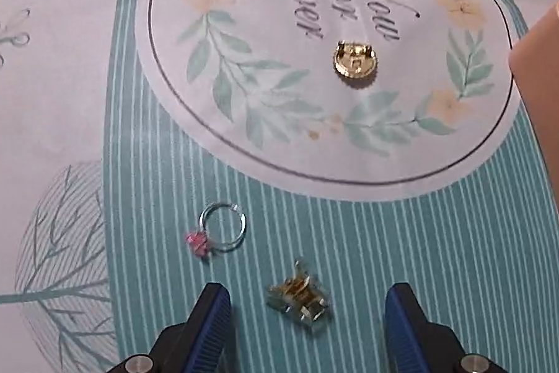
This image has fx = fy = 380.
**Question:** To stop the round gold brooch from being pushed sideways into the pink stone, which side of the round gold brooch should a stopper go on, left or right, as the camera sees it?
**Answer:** left

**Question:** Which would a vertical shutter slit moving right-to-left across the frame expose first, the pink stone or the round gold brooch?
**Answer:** the round gold brooch

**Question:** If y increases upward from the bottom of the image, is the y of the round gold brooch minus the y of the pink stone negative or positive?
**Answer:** positive

